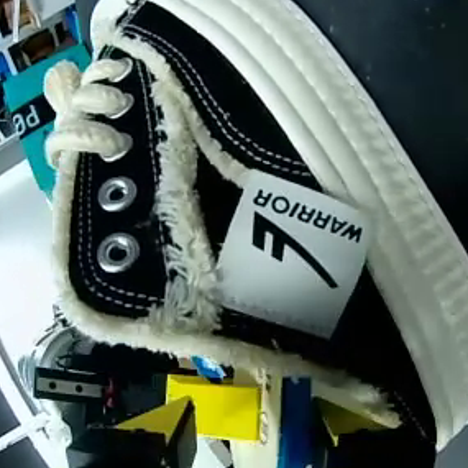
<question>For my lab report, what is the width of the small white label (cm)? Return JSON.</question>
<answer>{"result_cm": 3.4}</answer>
